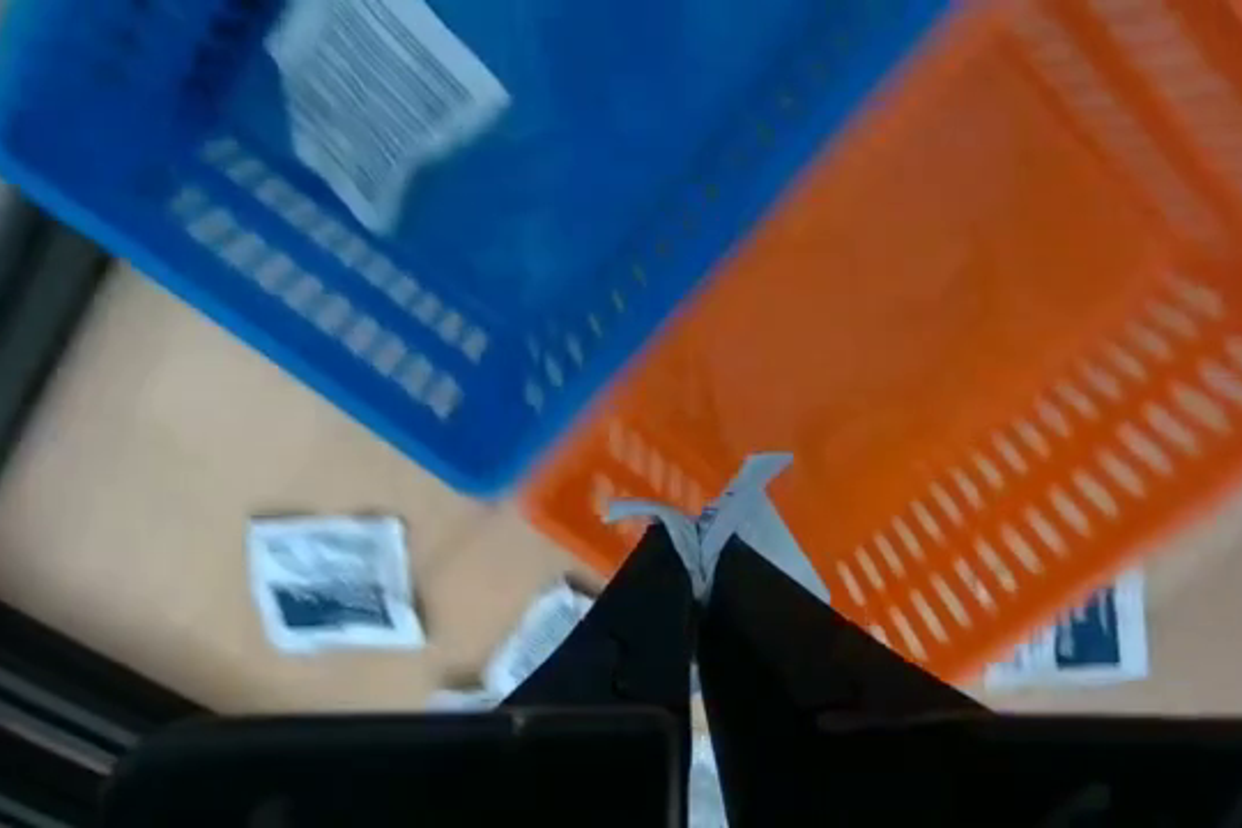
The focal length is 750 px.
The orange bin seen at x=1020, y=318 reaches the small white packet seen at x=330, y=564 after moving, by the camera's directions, 18.8 centimeters to the left, 6.9 centimeters down and 3.6 centimeters forward.
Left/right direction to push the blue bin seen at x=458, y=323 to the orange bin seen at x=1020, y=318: right.
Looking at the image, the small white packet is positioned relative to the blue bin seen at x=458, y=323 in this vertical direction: down.
